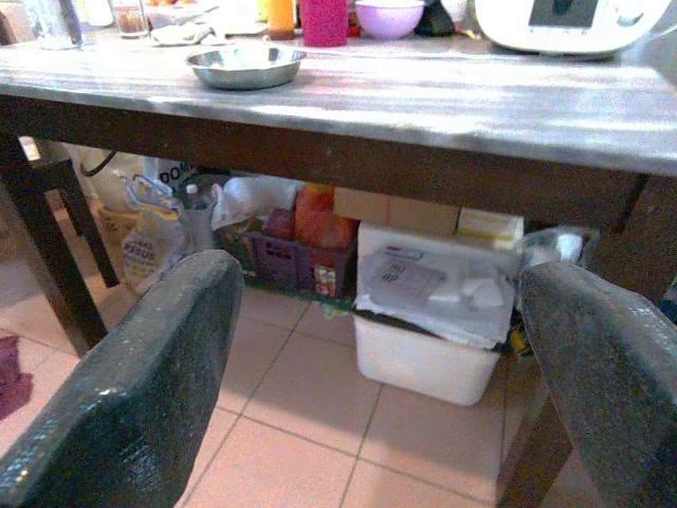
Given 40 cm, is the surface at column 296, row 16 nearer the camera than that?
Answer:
nope
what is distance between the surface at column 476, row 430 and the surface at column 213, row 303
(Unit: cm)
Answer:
94.5 cm
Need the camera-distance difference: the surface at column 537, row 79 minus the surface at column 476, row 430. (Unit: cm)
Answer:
-33.4 cm
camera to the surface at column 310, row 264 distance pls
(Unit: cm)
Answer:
117.1 cm
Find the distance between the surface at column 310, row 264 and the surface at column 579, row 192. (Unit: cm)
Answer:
83.2 cm
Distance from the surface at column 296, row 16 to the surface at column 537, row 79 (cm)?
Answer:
51.0 cm
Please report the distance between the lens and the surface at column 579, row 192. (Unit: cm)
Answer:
40.4 cm
